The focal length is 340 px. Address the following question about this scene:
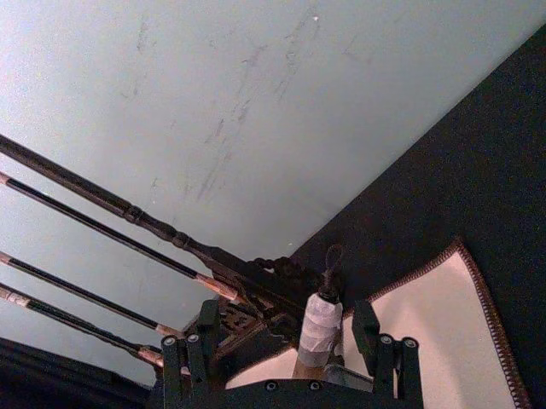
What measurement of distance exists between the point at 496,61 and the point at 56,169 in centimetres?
36.7

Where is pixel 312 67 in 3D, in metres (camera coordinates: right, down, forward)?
(0.039, -0.131, 0.319)

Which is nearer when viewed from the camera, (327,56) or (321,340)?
(321,340)

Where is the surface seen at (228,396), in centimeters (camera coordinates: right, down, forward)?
(-1.3, 5.7, 10.0)

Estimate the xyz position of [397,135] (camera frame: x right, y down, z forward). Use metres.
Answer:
(0.132, -0.072, 0.351)

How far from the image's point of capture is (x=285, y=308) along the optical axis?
28.0cm

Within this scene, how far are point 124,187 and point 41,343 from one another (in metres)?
0.726

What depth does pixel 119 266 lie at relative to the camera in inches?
23.62

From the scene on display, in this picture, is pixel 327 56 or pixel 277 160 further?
pixel 277 160

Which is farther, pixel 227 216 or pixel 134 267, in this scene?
pixel 134 267

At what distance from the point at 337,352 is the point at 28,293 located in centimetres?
73.9

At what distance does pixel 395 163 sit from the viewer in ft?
1.183

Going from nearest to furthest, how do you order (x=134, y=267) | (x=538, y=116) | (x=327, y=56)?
(x=538, y=116)
(x=327, y=56)
(x=134, y=267)

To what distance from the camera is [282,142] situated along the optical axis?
0.379 meters

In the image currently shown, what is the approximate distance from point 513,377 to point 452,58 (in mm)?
255

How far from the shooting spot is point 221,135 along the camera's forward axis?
1.264ft

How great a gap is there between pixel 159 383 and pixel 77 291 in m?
0.677

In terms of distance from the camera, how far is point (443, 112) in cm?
32.8

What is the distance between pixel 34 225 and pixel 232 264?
0.463 meters

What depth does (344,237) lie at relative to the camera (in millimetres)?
380

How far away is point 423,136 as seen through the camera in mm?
336

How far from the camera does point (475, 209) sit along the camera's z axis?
23.3 centimetres

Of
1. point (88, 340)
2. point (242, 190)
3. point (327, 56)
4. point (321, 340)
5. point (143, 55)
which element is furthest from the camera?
point (88, 340)
